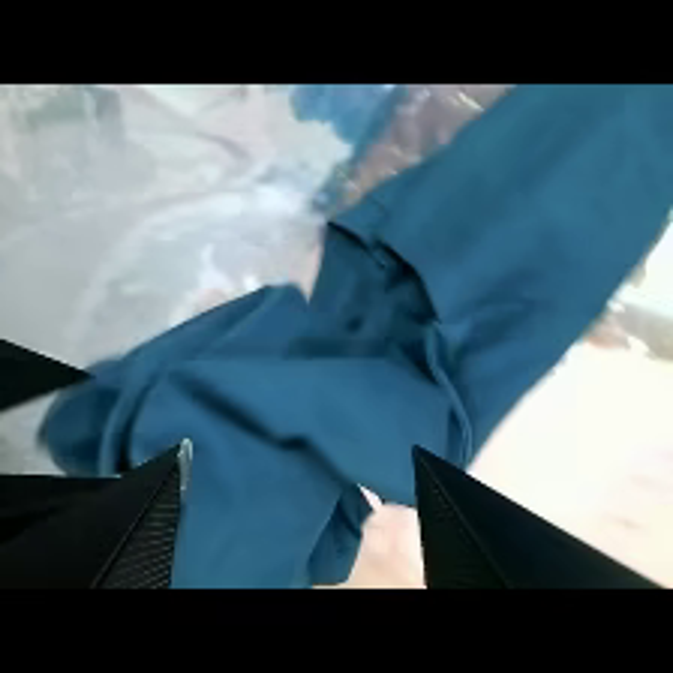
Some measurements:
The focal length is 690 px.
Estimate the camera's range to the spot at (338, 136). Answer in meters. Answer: 0.460 meters or so.
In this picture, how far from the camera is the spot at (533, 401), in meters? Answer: Somewhere near 0.393 meters.
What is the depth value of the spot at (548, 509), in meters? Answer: The spot at (548, 509) sits about 0.386 meters away.
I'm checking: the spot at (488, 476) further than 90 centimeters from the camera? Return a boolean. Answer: False
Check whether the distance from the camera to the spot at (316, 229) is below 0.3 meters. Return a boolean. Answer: False
